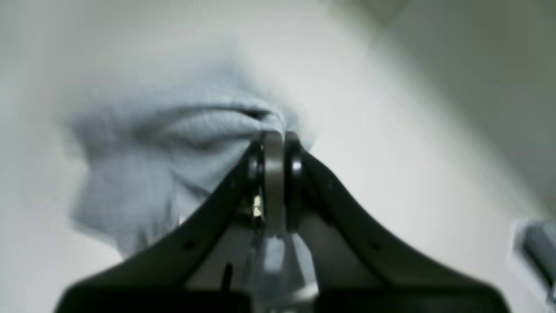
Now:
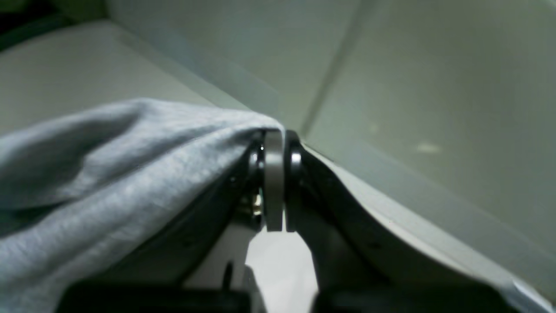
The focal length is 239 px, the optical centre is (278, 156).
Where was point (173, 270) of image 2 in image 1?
on the gripper
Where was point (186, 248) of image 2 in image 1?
on the gripper
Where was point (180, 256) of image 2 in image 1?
on the gripper
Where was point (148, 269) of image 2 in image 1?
on the gripper
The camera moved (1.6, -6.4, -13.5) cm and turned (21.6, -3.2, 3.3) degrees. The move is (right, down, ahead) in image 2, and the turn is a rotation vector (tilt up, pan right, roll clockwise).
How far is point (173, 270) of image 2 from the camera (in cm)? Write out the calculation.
Match in image 1: it moves with the camera, so can't triangulate
Depth by eye ≈ 4.9 cm
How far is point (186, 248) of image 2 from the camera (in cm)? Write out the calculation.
Match in image 1: it moves with the camera, so can't triangulate
Depth by eye ≈ 5.5 cm
